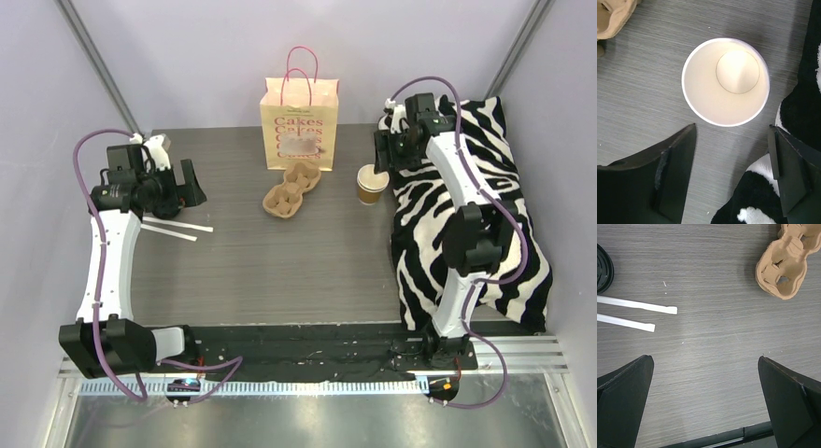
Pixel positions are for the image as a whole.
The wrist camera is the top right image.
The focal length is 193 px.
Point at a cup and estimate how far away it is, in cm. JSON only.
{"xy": [726, 82], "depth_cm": 27.7}
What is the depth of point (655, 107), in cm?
32.9
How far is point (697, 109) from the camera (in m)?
0.205
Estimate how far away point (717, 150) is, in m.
0.335
